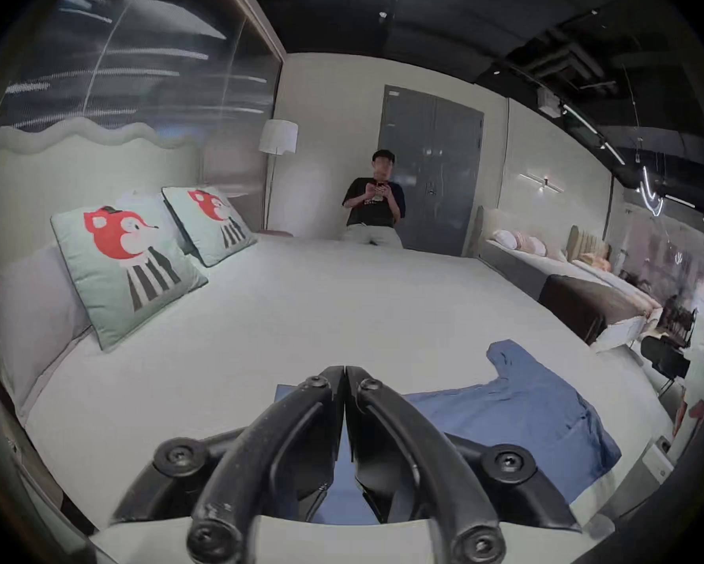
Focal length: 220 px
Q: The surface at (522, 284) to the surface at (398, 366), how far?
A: Straight line: 2.18 m.
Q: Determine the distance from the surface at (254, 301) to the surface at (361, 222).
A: Around 1.32 m, point to point.
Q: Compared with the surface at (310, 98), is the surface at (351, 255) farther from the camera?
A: No.
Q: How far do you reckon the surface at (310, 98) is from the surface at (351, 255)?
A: Straight line: 2.49 m.
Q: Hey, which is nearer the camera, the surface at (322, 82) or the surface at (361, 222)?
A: That would be the surface at (361, 222).
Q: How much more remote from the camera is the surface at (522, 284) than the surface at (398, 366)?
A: I'd say 1.43 m.
